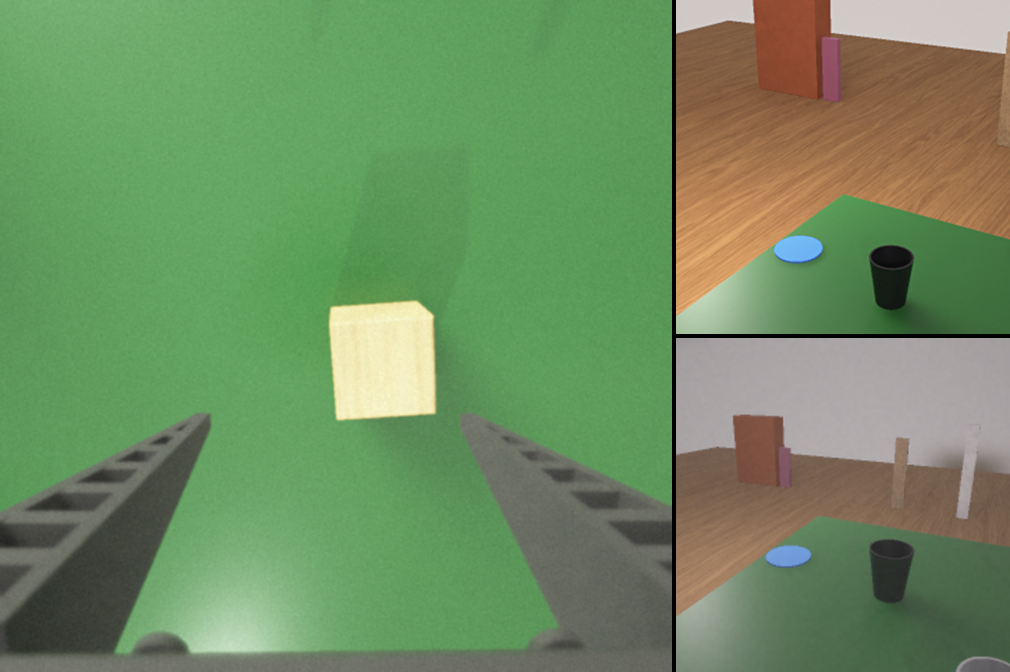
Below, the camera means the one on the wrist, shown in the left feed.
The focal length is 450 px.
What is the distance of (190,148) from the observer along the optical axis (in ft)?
0.550

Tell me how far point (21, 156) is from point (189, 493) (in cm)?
14.9

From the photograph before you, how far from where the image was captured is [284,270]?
177mm

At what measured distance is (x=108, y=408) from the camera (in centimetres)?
19.0

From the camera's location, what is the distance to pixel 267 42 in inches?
6.29

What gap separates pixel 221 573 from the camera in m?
0.208

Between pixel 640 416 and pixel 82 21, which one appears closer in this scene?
pixel 82 21

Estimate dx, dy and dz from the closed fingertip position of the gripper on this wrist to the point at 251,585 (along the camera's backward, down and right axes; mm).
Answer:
(-86, 92, -39)

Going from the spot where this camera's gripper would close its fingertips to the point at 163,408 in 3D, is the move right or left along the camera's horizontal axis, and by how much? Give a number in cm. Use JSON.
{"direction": "left", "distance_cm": 7.2}

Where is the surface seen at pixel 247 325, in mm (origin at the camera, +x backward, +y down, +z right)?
(-182, -5, -36)

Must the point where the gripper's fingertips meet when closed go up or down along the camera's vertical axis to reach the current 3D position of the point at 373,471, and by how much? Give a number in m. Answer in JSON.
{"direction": "down", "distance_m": 0.036}

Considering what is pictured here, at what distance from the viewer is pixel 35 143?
0.168m

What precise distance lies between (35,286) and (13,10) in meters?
0.096

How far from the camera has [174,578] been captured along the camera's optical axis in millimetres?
209

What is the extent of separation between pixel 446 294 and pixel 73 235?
0.481 ft

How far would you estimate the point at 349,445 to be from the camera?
19.3 cm

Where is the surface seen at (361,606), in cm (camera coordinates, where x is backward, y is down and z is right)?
(-21.1, 12.6, 1.2)

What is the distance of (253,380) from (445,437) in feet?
0.277

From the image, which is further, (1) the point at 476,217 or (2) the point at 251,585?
(2) the point at 251,585

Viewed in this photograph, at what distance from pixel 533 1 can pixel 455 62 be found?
3.2 cm

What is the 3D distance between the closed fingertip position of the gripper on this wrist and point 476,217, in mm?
100

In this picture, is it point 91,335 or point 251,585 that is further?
point 251,585

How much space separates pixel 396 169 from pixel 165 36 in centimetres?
9.3

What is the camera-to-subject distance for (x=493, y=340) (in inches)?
7.20

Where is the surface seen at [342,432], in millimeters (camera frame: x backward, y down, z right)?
(-192, 41, 3)
